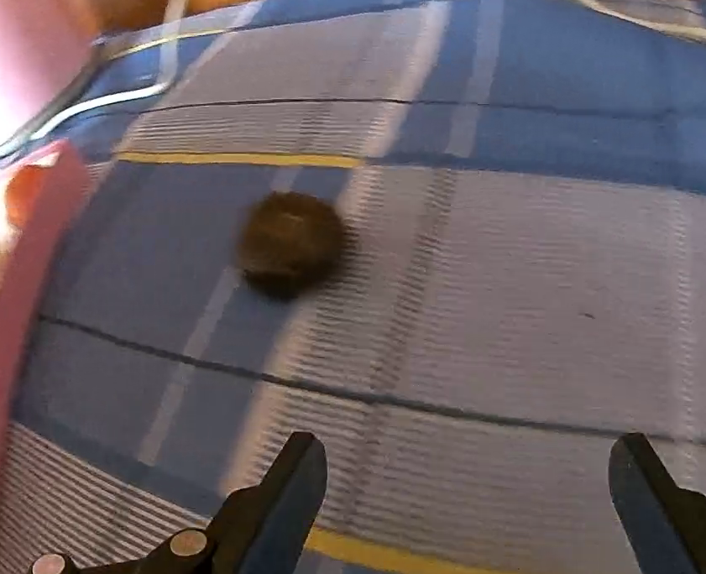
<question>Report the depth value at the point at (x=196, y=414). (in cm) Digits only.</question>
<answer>17.0</answer>
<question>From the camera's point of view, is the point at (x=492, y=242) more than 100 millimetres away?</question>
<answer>yes</answer>
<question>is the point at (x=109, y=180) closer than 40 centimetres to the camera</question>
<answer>yes</answer>
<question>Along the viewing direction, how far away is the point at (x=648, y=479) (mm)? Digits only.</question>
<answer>79</answer>
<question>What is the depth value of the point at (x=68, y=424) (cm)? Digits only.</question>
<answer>18.1</answer>
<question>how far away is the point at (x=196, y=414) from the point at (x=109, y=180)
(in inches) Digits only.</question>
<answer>6.9</answer>
